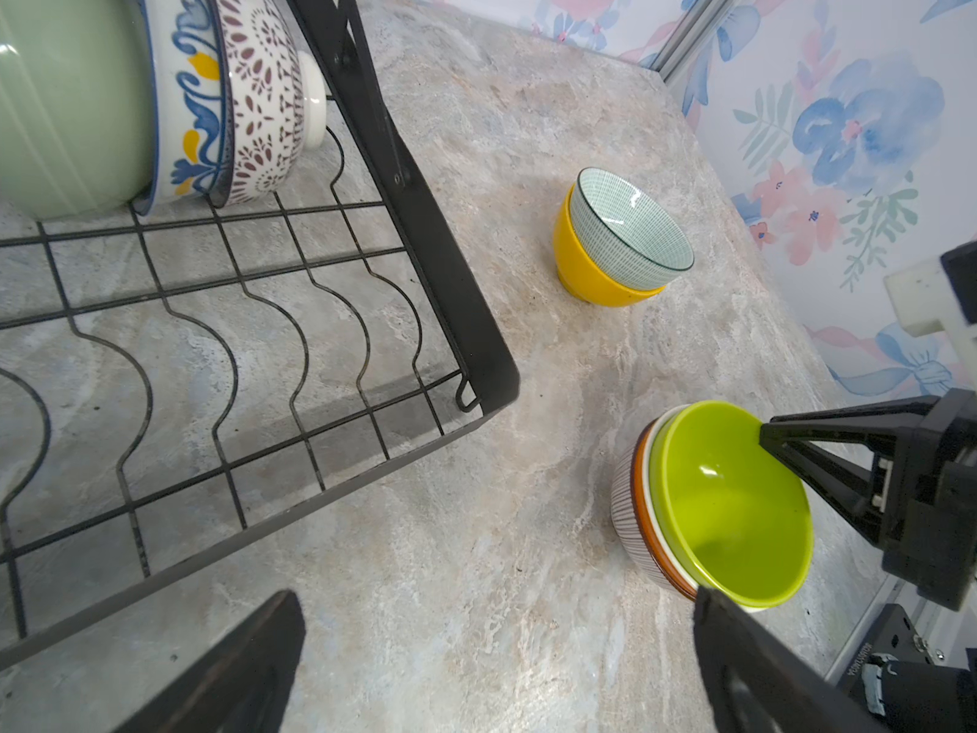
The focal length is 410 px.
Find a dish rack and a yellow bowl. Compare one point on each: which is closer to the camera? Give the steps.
Dish rack: at (194, 368), depth ≈ 20.9 cm
Yellow bowl: at (585, 281), depth ≈ 32.0 cm
Comparison: 20.9 < 32.0
Closer: dish rack
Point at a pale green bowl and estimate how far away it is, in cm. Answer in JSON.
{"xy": [39, 69], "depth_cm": 13.9}
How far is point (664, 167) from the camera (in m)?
0.53
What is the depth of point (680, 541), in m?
0.22
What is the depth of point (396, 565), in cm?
22.4
